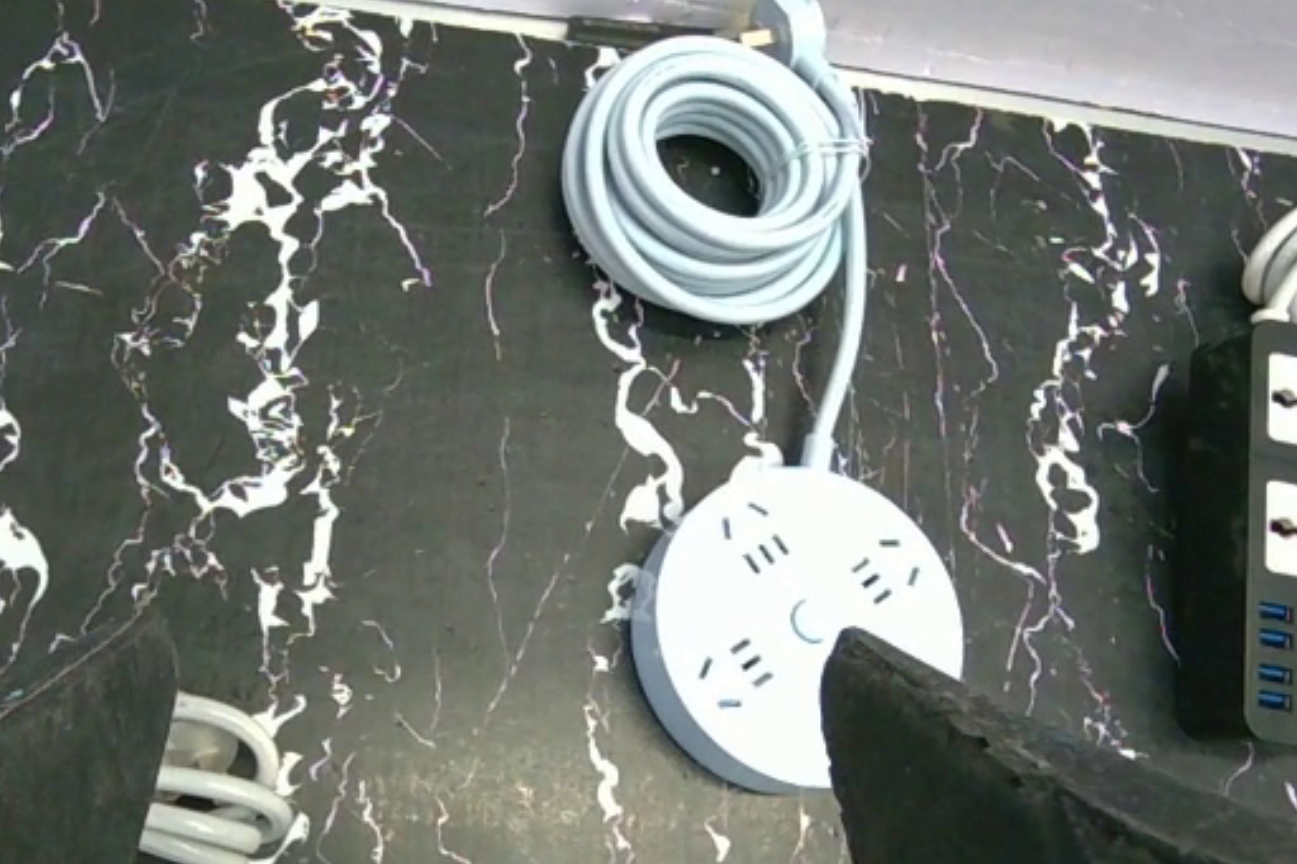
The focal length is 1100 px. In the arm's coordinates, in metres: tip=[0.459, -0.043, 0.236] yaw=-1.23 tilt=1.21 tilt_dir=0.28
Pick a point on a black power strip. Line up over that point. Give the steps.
Black power strip: pixel (1275, 464)
Spot straight below the gripper: (383, 788)
Error right in the picture ≈ 0.315 m
Error up in the picture ≈ 0.116 m
Picture right, in the arm's axes = (cos(yaw), sin(yaw)) = (cos(-1.23), sin(-1.23)) = (0.334, -0.942)
Picture up, in the arm's axes = (-sin(yaw), cos(yaw)) = (0.942, 0.334)
Move = error right × picture right + error up × picture up = 0.315 × (0.334, -0.942) + 0.116 × (0.942, 0.334) = (0.214, -0.258) m
Goal = tip + move = (0.459, -0.043) + (0.214, -0.258) = (0.673, -0.301) m
Length of the move = √(0.214² + (-0.258)²) = 0.335 m
Lined up already (within 0.02 m)? 0.335 ≥ 0.02, so no
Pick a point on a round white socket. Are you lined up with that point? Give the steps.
Round white socket: pixel (799, 561)
Spot straight below the gripper: (383, 788)
Error right in the picture ≈ 0.134 m
Error up in the picture ≈ 0.075 m
Picture right, in the arm's axes = (cos(yaw), sin(yaw)) = (cos(-1.23), sin(-1.23)) = (0.334, -0.942)
Picture up, in the arm's axes = (-sin(yaw), cos(yaw)) = (0.942, 0.334)
Move = error right × picture right + error up × picture up = 0.134 × (0.334, -0.942) + 0.075 × (0.942, 0.334) = (0.115, -0.101) m
Goal = tip + move = (0.459, -0.043) + (0.115, -0.101) = (0.574, -0.144) m
Length of the move = √(0.115² + (-0.101)²) = 0.153 m
Lined up (within 0.02 m)? 0.153 ≥ 0.02, so no
